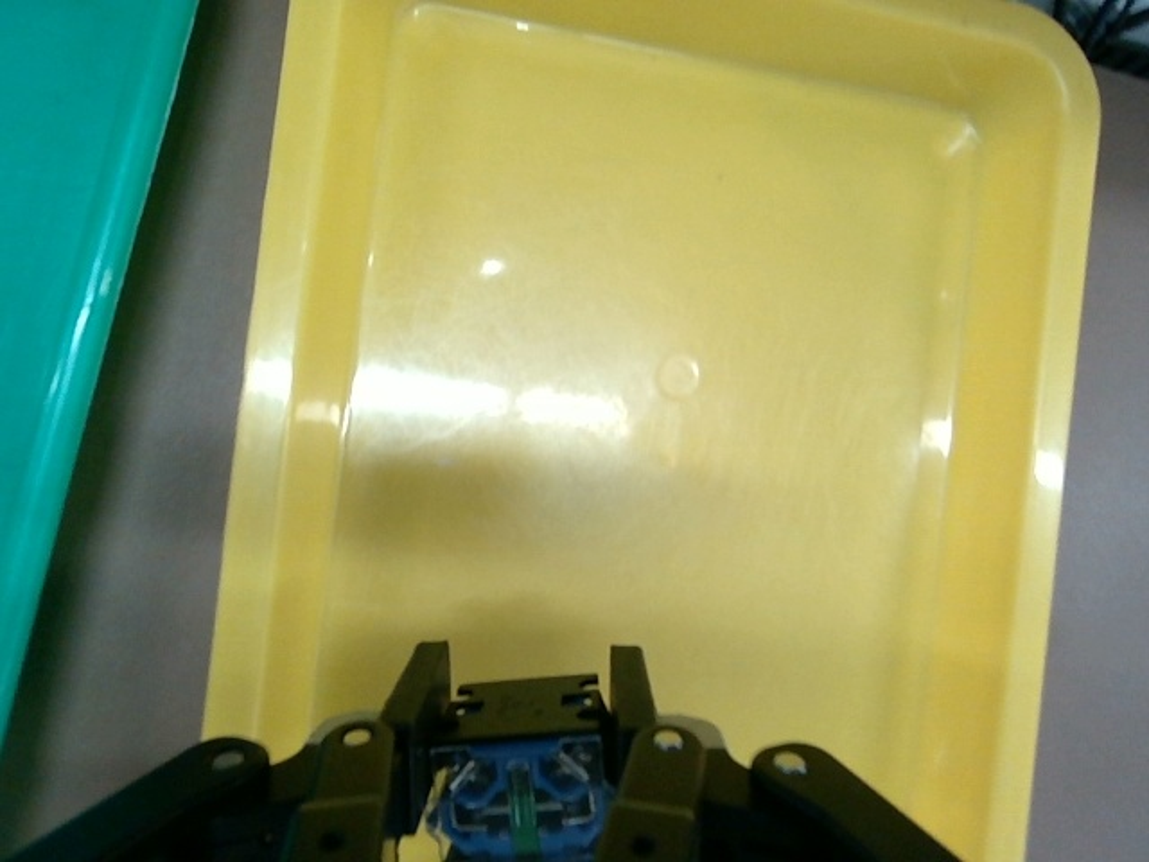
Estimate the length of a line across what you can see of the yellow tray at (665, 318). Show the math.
True size ≈ 26.3 cm
Opposite edges: (249, 348), (1066, 439)
Size in pixels = √((1066 − 249)² + (439 − 348)²) = 822 px
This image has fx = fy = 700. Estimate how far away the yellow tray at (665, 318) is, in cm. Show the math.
Depth = focal length × true size ÷ size in pixels = 700 × 26.3 ÷ 822 = 22.4 cm
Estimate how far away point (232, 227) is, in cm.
21.6
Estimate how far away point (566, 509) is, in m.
0.234
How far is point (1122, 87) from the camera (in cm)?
28.0
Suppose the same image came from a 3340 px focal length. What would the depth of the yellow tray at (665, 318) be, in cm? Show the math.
Depth = focal length × true size ÷ size in pixels = 3340 × 26.3 ÷ 822 = 106.9 cm
